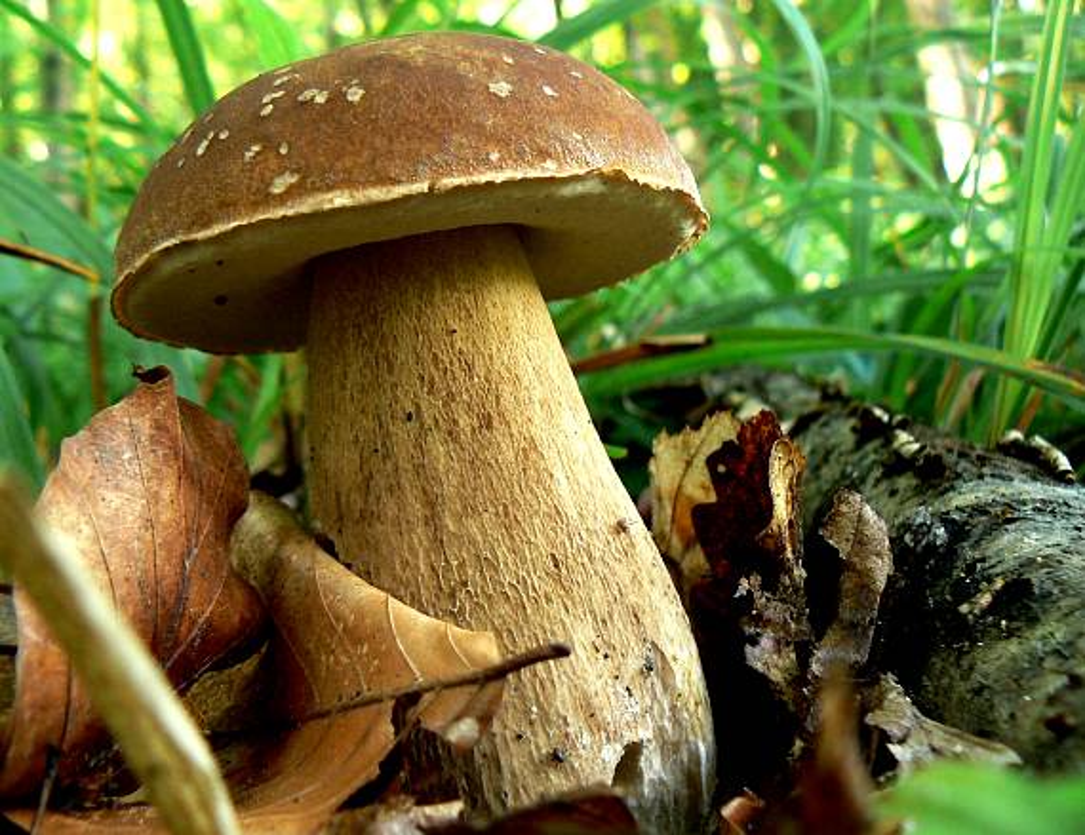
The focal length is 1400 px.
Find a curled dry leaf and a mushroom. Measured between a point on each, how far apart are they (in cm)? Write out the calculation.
Curled dry leaf: pixel (758, 548), depth ≈ 24.5 cm
Mushroom: pixel (455, 364), depth ≈ 25.2 cm
Gap in the image plane ≈ 6.2 cm
Depth gap = 25.2 − 24.5 = 0.7 cm
Straight-line distance = √(gap in the image plane² + depth gap²) = √(6.2² + 0.7²) = 6.2 cm
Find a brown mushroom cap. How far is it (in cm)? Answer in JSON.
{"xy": [393, 181], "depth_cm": 21.1}
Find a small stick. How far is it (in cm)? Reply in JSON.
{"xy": [446, 683], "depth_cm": 20.8}
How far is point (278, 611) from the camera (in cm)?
23.7
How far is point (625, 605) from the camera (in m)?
0.24
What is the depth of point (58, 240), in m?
0.32
